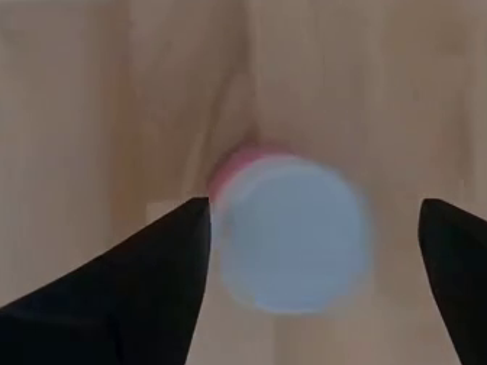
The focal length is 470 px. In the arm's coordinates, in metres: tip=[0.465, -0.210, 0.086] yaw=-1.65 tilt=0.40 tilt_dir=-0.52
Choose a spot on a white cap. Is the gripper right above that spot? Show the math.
White cap: pixel (293, 238)
Going straight down, the gripper lands at: (320, 222)
Offset right in the picture: about -0.007 m
Offset up in the picture: about -0.005 m
Picture right, in the arm's axes = (cos(yaw), sin(yaw)) = (cos(-1.65), sin(-1.65)) = (-0.079, -0.997)
Picture up, in the arm's axes = (-sin(yaw), cos(yaw)) = (0.997, -0.079)
Move = offset right * picture right + offset up * picture up = -0.007 * (-0.079, -0.997) + (-0.005) * (0.997, -0.079) = (-0.004, 0.007) m
Goal = tip + move = (0.465, -0.210) + (-0.004, 0.007) = (0.461, -0.203) m
Length of the move = sqrt((-0.004)^2 + 0.007^2) = 0.008 m
Lined up (within 0.02 m)? 0.008 < 0.02, so yes
